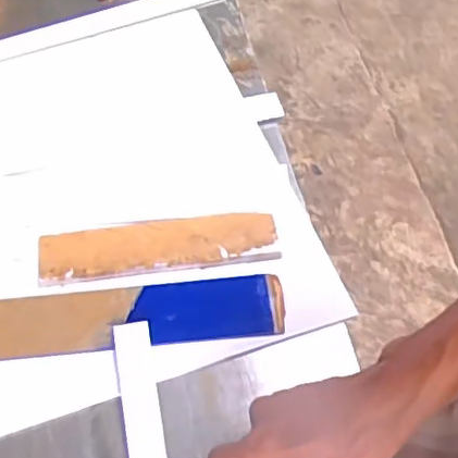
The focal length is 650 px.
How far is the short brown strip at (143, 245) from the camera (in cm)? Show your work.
Edges: (37, 259), (277, 232)
True size ≈ 20.2 cm
Size in the image = √((277 - 37)² + (259 - 232)²) = 242 px
Distance from the camera = focal length · true size / size in the image = 650 · 20.2 / 242 = 54.3 cm
